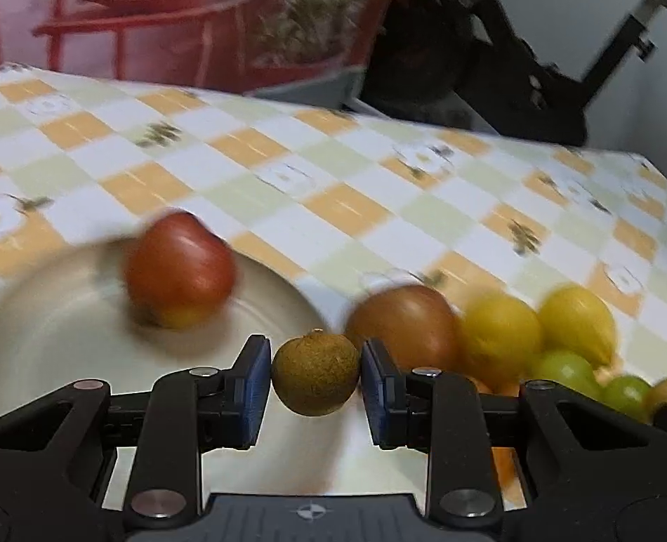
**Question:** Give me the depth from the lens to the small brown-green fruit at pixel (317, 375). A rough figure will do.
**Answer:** 15 cm

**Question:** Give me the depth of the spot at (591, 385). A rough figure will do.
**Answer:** 28 cm

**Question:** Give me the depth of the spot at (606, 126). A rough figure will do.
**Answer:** 142 cm

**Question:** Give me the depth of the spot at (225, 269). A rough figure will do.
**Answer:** 27 cm

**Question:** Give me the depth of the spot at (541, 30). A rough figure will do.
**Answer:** 139 cm

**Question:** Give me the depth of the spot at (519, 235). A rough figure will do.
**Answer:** 44 cm

